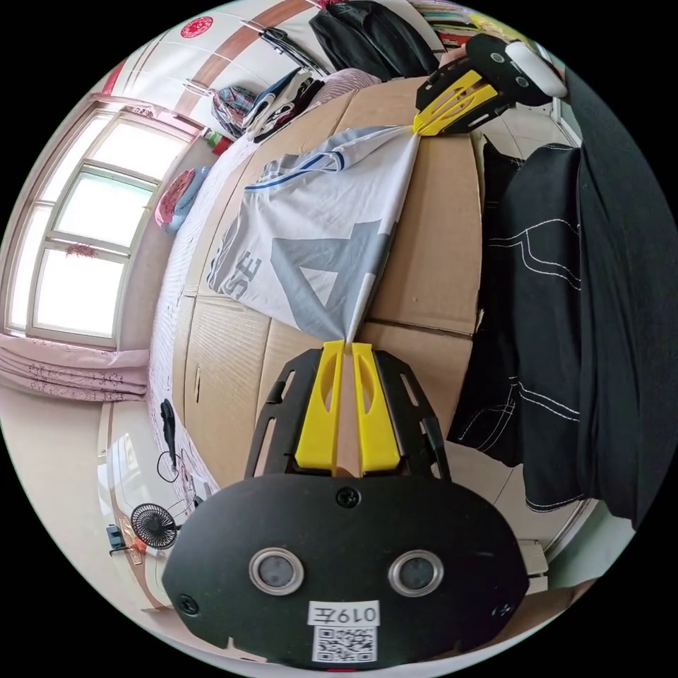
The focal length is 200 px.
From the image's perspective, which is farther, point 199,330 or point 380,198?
point 199,330

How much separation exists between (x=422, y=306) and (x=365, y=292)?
2.71 inches

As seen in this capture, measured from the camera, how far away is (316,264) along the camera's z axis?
0.953ft

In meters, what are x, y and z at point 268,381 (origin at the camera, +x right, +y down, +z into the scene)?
(-0.130, 0.068, 0.339)

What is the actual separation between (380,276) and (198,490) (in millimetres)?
1057

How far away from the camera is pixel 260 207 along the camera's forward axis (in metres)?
0.400

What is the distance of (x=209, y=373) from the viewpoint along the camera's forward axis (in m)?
0.512

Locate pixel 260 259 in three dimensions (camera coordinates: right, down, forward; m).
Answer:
(-0.172, -0.179, 0.380)

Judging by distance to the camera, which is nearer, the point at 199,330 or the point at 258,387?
the point at 258,387

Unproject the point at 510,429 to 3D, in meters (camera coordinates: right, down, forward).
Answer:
(0.204, 0.103, 0.174)

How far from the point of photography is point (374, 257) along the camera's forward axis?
9.00 inches

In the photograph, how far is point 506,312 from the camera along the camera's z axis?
179 mm

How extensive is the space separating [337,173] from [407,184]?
0.150m

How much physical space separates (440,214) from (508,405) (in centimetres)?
24.6

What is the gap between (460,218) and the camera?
18.8 centimetres

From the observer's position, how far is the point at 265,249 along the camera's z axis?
1.226 ft

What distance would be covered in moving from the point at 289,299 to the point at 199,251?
85.5cm

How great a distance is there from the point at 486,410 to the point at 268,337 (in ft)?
1.168

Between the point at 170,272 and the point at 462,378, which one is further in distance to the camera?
the point at 170,272

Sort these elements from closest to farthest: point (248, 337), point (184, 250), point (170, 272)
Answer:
point (248, 337)
point (184, 250)
point (170, 272)

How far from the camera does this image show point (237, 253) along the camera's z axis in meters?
0.440

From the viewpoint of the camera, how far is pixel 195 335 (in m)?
0.630

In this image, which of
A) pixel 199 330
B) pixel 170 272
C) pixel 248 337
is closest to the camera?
pixel 248 337
